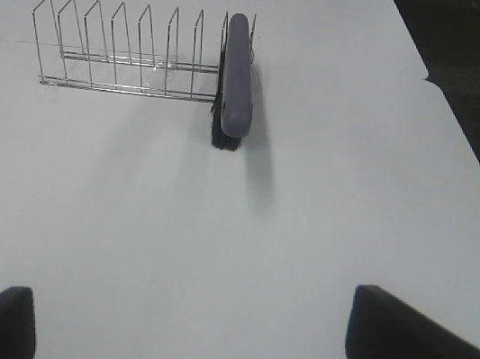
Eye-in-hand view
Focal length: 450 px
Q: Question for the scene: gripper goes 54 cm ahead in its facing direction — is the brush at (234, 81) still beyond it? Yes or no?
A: no
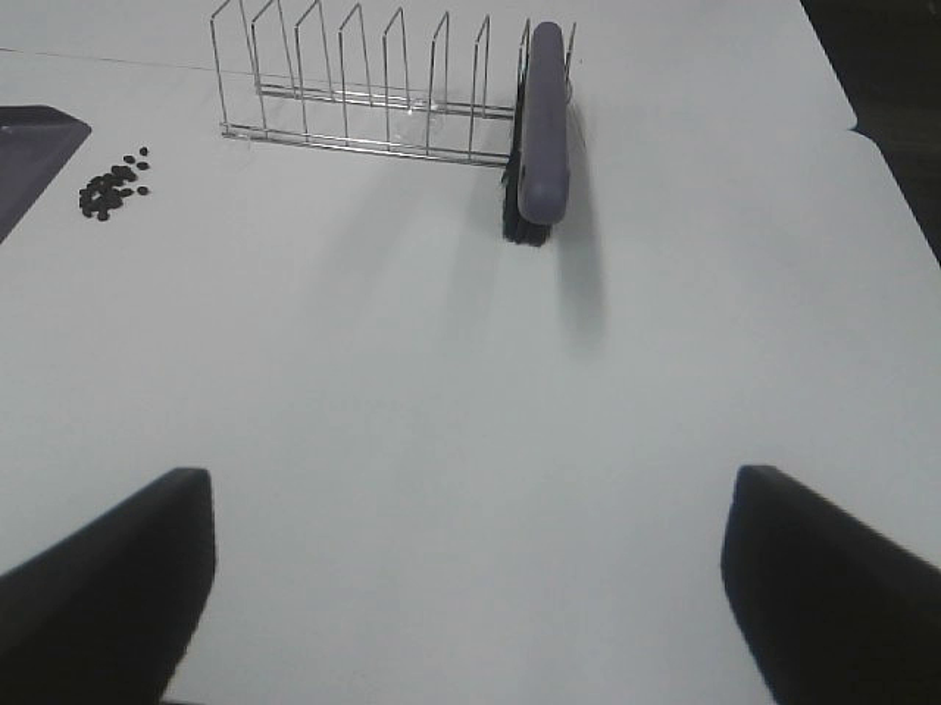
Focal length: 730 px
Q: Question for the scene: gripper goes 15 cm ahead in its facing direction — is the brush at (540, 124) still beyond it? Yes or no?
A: yes
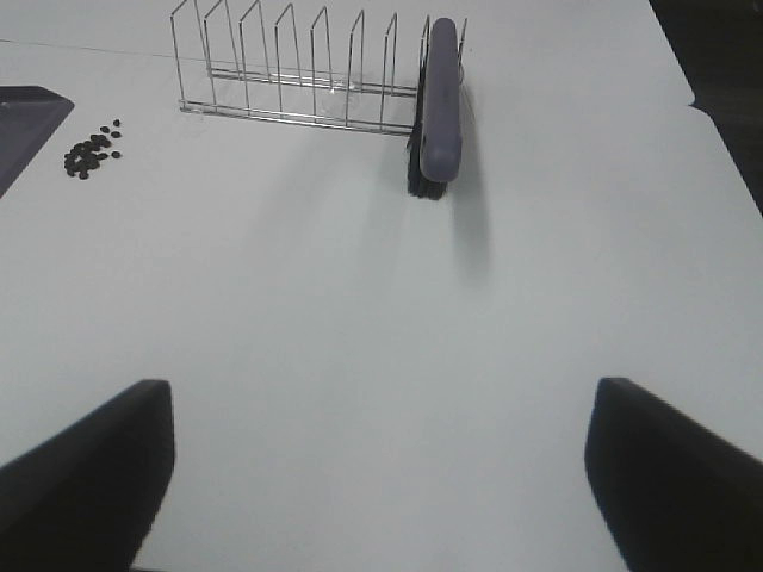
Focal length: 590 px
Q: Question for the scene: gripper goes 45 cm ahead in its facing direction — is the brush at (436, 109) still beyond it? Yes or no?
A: no
